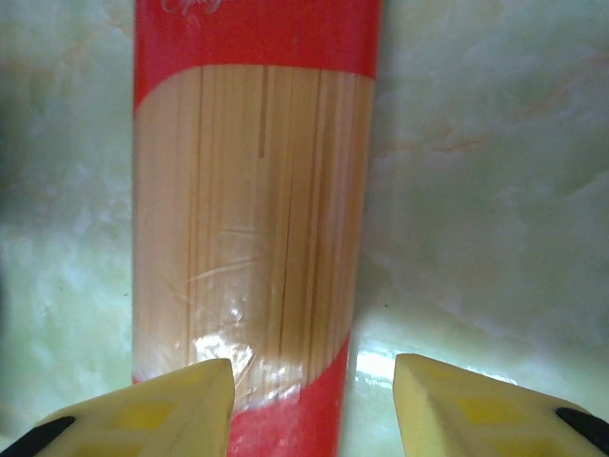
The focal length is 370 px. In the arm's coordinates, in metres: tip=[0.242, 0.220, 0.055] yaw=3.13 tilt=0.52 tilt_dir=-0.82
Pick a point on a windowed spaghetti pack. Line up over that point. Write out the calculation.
Windowed spaghetti pack: pixel (252, 89)
Where the gripper would land: (346, 335)
Offset right in the picture ≈ -0.022 m
Offset up in the picture ≈ 0.077 m
Picture right, in the arm's axes = (cos(yaw), sin(yaw)) = (cos(3.13), sin(3.13)) = (-1.000, 0.012)
Picture up, in the arm's axes = (-sin(yaw), cos(yaw)) = (-0.012, -1.000)
Move = offset right * picture right + offset up * picture up = -0.022 * (-1.000, 0.012) + 0.077 * (-0.012, -1.000) = (0.021, -0.077) m
New position = tip + move = (0.242, 0.220) + (0.021, -0.077) = (0.263, 0.143) m
Length of the move = sqrt(0.021^2 + (-0.077)^2) = 0.080 m
Lined up to begin with (within 0.02 m)? 0.080 >= 0.02, so no
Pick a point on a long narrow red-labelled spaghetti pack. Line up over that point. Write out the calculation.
Long narrow red-labelled spaghetti pack: pixel (183, 35)
Where the gripper would land: (346, 335)
Offset right in the picture ≈ -0.044 m
Offset up in the picture ≈ 0.094 m
Picture right, in the arm's axes = (cos(yaw), sin(yaw)) = (cos(3.13), sin(3.13)) = (-1.000, 0.012)
Picture up, in the arm's axes = (-sin(yaw), cos(yaw)) = (-0.012, -1.000)
Move = offset right * picture right + offset up * picture up = -0.044 * (-1.000, 0.012) + 0.094 * (-0.012, -1.000) = (0.043, -0.095) m
New position = tip + move = (0.242, 0.220) + (0.043, -0.095) = (0.285, 0.125) m
Length of the move = sqrt(0.043^2 + (-0.095)^2) = 0.104 m
Lined up to begin with (within 0.02 m)? 0.104 >= 0.02, so no
